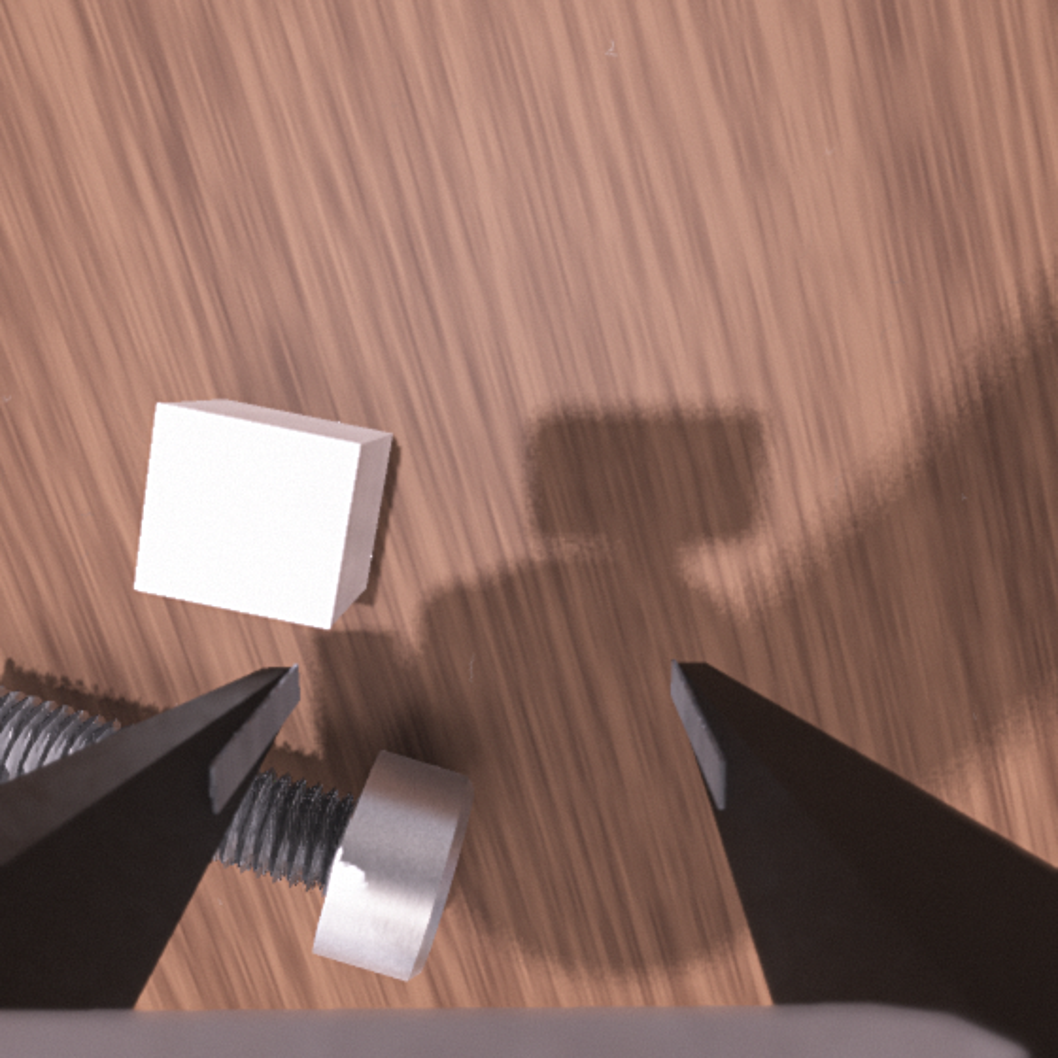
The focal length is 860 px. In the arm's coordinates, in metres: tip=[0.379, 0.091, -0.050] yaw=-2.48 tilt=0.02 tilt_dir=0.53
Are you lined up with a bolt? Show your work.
Bolt: pixel (308, 836)
Spot straight below the gripper: (500, 616)
Error right in the picture ~ -0.035 m
Error up in the picture ~ -0.035 m
Picture right, in the arm's axes = (cos(yaw), sin(yaw)) = (cos(-2.48), sin(-2.48)) = (-0.789, -0.614)
Picture up, in the arm's axes = (-sin(yaw), cos(yaw)) = (0.614, -0.789)
Move = error right * picture right + error up * picture up = -0.035 * (-0.789, -0.614) + (-0.035) * (0.614, -0.789) = (0.006, 0.049) m
Target = tip + move = (0.379, 0.091) + (0.006, 0.049) = (0.385, 0.140) m
Distance to move = sqrt(0.006**2 + 0.049**2) = 0.049 m
Lined up (within 0.02 m)? 0.049 >= 0.02, so no
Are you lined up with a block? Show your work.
Block: pixel (261, 509)
Spot straight below the gripper: (500, 616)
Error right in the picture ~ -0.038 m
Error up in the picture ~ 0.027 m
Picture right, in the arm's axes = (cos(yaw), sin(yaw)) = (cos(-2.48), sin(-2.48)) = (-0.789, -0.614)
Picture up, in the arm's axes = (-sin(yaw), cos(yaw)) = (0.614, -0.789)
Move = error right * picture right + error up * picture up = -0.038 * (-0.789, -0.614) + 0.027 * (0.614, -0.789) = (0.047, 0.002) m
Target = tip + move = (0.379, 0.091) + (0.047, 0.002) = (0.426, 0.093) m
Distance to move = sqrt(0.047**2 + 0.002**2) = 0.047 m
Lined up (within 0.02 m)? 0.047 >= 0.02, so no
